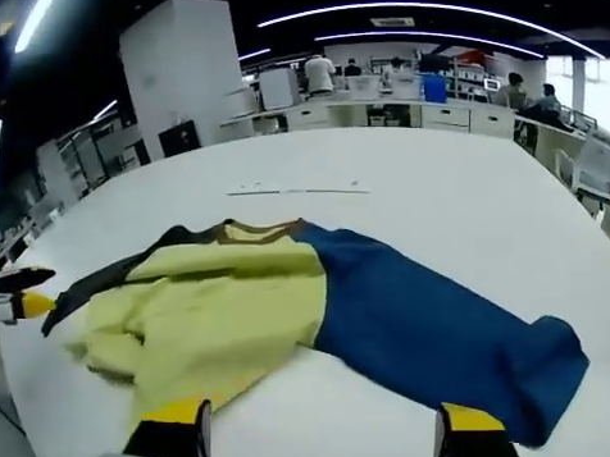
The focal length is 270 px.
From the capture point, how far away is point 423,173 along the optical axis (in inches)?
19.37

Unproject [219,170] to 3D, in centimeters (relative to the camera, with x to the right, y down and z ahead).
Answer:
(-24.6, -17.4, 75.0)

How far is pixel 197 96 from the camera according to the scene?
249.3cm

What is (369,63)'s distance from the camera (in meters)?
5.247

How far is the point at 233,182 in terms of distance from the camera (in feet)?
2.020

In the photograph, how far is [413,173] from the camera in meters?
0.497

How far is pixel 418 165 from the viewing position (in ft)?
1.748

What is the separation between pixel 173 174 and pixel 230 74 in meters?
2.678

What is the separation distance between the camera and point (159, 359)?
175 millimetres

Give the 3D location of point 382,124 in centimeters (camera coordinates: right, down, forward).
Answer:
(134.8, -192.4, 449.9)

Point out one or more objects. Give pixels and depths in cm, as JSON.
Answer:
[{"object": "white table", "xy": [470, 208], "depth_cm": 35.7}, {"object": "sweater", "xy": [317, 316], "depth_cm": 21.7}]

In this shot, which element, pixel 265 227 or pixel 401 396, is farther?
pixel 265 227

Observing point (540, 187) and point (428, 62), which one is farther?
point (428, 62)

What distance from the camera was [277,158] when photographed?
73.0 cm

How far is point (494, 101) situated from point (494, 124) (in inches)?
89.74

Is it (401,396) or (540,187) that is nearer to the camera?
(401,396)

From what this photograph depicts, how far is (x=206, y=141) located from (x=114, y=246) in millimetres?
2497

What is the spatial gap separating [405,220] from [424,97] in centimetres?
217.7
